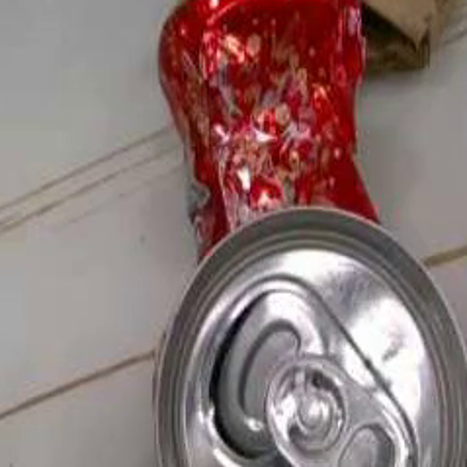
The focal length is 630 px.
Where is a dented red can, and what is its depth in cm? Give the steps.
Position in the image: (262, 51)
Endpoints: (175, 121), (357, 84)
Span in the image = sqrt((357 - 175)^2 + (121 - 84)^2) = 186 px
True span: about 4.8 cm
Depth = focal length * true span / span in the image = 630 * 4.8 / 186 = 16.3 cm
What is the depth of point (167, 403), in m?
0.113
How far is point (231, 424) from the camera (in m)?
0.111
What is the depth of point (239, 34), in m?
0.158
